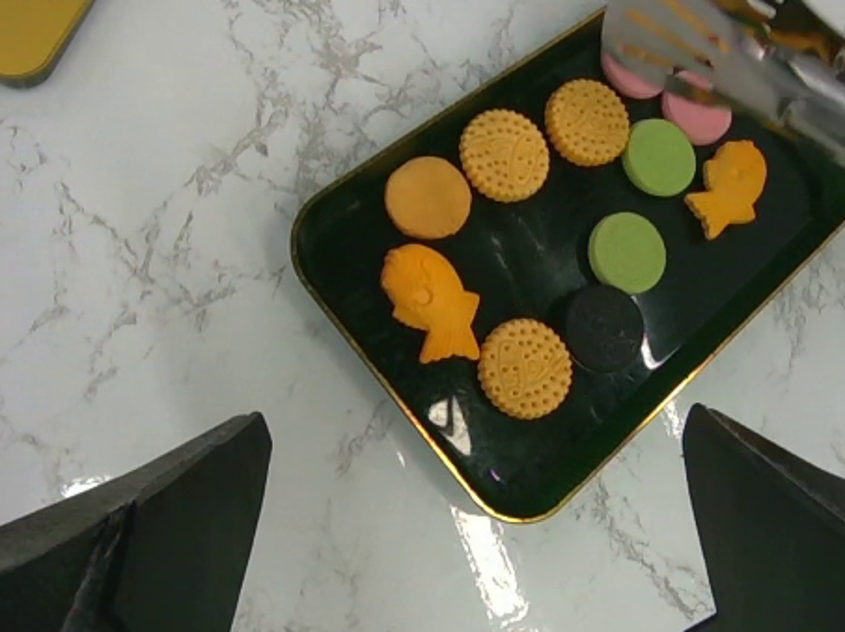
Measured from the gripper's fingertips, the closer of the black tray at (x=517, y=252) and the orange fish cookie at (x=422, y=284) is the orange fish cookie.
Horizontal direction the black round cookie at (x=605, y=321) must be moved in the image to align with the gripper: left.
